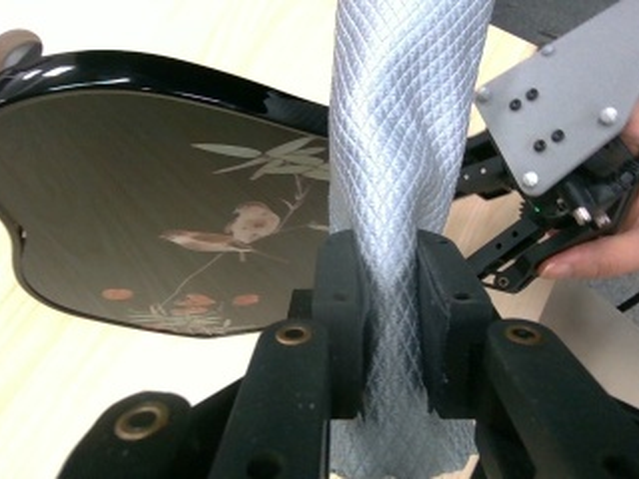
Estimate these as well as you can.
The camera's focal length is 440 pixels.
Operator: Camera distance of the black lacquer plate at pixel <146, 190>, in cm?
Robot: 15 centimeters
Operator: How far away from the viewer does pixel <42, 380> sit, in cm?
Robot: 33 centimeters
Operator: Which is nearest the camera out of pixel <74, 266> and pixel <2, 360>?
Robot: pixel <74, 266>
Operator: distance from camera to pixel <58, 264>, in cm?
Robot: 19 centimeters
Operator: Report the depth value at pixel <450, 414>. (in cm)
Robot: 8 centimeters
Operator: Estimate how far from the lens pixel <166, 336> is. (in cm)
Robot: 34 centimeters
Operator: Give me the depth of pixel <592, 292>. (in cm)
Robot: 41 centimeters
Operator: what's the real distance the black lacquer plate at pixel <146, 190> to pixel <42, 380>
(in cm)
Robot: 27 centimeters
